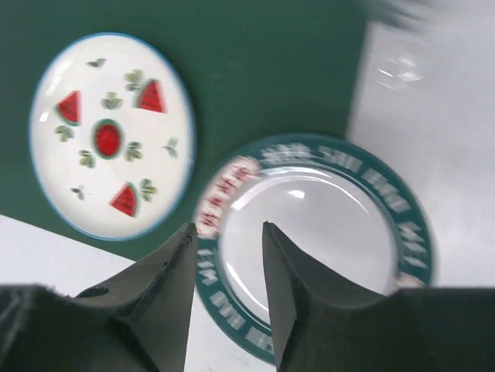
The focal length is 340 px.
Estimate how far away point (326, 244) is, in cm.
28.3
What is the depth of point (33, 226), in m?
0.41
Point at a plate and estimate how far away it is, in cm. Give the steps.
Location: (112, 141)
Opposite edges: (112, 33), (112, 239)
Apparent span = 239 − 33 = 206 px
Real span ≈ 20.6 cm
Distance from the camera = focal length × real span ÷ apparent span = 340 × 20.6 ÷ 206 = 34.0 cm
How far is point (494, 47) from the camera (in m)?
0.23
